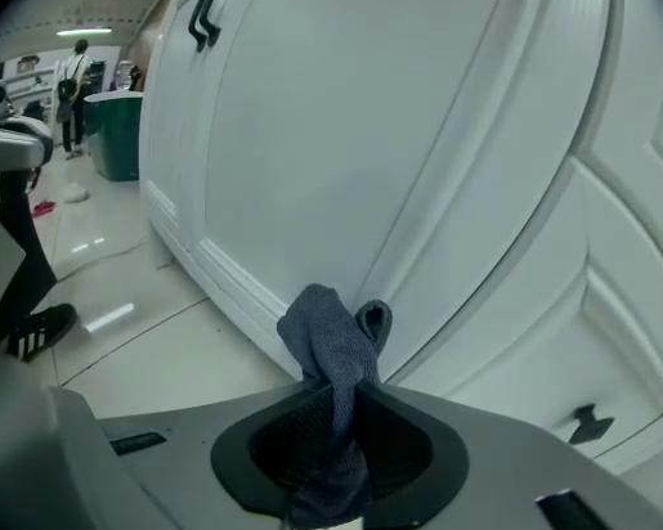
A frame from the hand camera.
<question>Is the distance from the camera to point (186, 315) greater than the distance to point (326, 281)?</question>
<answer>Yes.</answer>
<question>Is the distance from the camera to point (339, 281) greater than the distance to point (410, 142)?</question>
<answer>Yes.</answer>
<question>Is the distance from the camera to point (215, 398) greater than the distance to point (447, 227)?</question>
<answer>Yes.</answer>
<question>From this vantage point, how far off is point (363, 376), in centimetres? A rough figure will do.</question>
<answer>The camera is 9 cm from point (363, 376).</answer>
